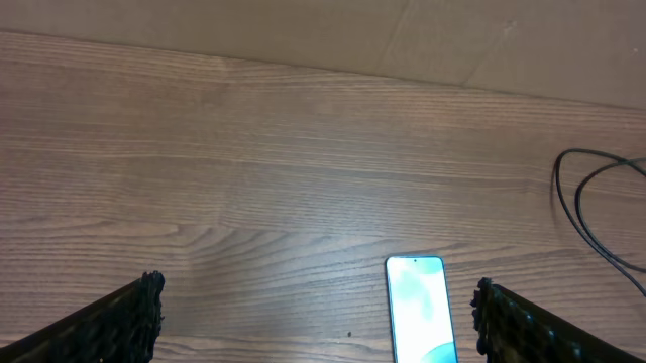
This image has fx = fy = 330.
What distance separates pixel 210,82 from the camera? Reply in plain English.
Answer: From the lens, pixel 210,82 is about 0.467 meters away.
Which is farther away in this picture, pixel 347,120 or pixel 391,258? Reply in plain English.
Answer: Checking pixel 347,120 against pixel 391,258, the farther from the camera turns out to be pixel 347,120.
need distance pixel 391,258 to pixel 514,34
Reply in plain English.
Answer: distance from pixel 391,258 to pixel 514,34 is roughly 0.340 meters
